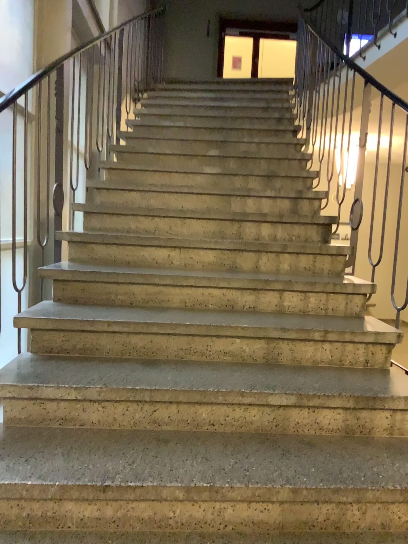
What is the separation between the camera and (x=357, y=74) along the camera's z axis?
264cm

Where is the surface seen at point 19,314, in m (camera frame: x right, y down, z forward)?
(-0.78, 0.20, 1.91)

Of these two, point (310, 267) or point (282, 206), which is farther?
point (282, 206)

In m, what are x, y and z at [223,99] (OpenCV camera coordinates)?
(0.21, -1.78, 4.84)

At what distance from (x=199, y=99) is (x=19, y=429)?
412 centimetres

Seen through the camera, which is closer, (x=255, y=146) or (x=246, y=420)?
(x=246, y=420)

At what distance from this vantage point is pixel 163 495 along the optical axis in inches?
50.6

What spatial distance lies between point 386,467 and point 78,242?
185 cm

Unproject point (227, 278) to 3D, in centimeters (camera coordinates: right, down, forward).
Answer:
(12, 6, 227)

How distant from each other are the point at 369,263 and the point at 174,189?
1.37 metres

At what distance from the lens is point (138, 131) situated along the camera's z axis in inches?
159

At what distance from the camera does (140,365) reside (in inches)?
71.6

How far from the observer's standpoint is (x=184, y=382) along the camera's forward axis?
163 centimetres

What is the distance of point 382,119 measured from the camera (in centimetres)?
224

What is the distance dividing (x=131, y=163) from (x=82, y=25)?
101cm

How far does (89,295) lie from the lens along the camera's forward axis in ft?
7.13

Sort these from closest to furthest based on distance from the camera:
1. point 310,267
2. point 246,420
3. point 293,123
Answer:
point 246,420 < point 310,267 < point 293,123

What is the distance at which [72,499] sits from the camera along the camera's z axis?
50.8 inches

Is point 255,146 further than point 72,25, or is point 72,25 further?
point 255,146

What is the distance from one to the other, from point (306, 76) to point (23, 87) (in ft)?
8.42

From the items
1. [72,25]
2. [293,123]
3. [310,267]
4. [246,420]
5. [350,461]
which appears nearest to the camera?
[350,461]

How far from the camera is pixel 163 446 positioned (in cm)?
148

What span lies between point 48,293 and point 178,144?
199 cm
